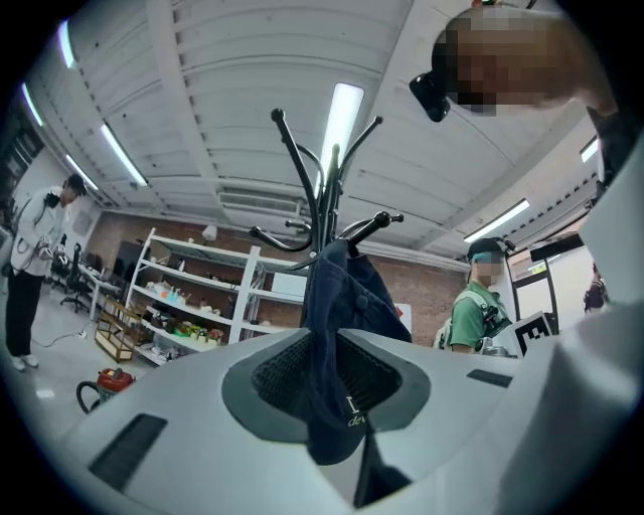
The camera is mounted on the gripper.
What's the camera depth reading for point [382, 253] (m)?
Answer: 2.8 metres.
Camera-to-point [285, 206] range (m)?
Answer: 2.1 metres.
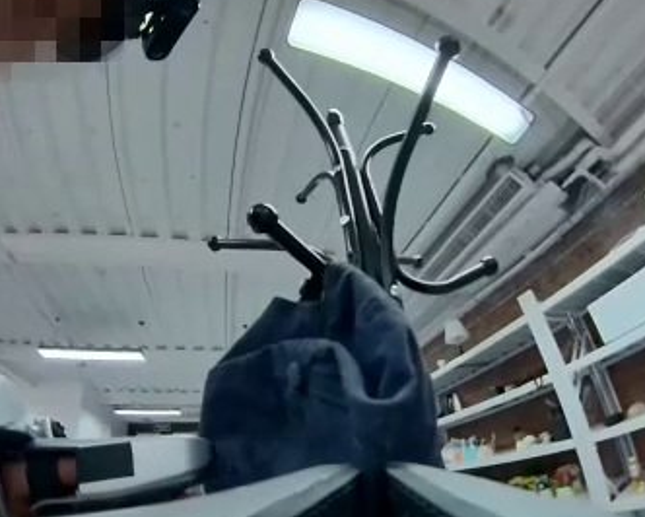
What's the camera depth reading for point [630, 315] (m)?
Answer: 1.0 metres.
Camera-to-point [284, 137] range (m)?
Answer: 1.7 metres.
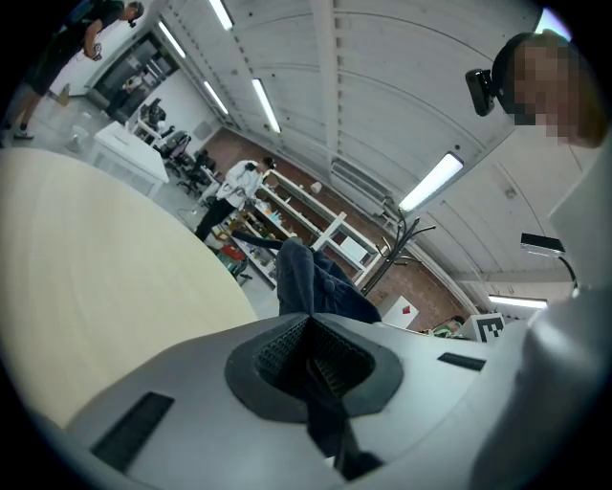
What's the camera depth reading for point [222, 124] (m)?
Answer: 3.8 metres.
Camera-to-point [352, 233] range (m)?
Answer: 2.7 metres.
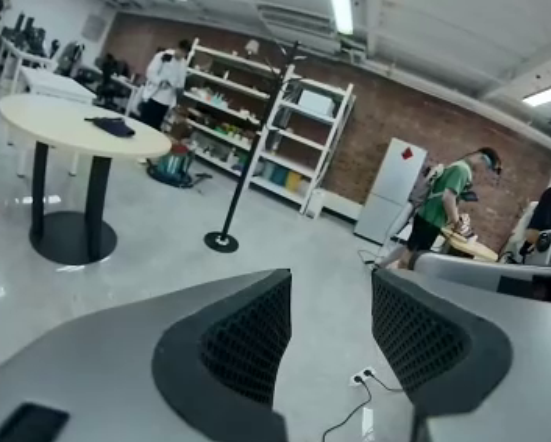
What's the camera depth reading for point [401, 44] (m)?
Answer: 2.4 metres.
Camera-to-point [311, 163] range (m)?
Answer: 3.8 metres.
